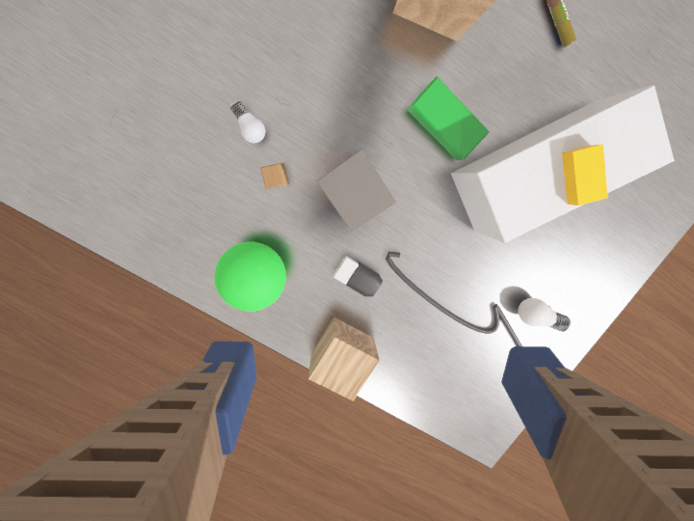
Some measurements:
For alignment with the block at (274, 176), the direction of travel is left.
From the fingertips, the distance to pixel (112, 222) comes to 33 cm.
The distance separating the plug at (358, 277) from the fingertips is 24 cm.
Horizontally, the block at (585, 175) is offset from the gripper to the right.
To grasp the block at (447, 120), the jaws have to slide right.
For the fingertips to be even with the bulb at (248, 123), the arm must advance 24 cm.
